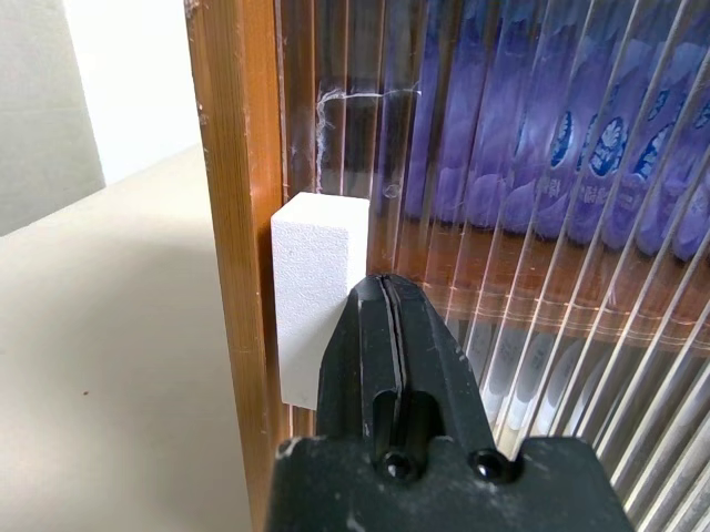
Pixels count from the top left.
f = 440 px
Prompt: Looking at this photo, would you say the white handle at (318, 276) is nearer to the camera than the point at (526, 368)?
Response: Yes

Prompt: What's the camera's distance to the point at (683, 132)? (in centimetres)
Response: Measured from the camera, the point at (683, 132) is 9.2 centimetres away.

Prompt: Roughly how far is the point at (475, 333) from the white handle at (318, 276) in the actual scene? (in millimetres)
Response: Between the point at (475, 333) and the white handle at (318, 276), the distance is 50 millimetres.

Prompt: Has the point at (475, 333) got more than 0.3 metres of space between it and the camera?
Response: No

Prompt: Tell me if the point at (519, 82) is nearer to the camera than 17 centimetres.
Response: Yes

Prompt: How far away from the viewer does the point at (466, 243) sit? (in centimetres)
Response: The distance between the lens and the point at (466, 243) is 11.2 centimetres.

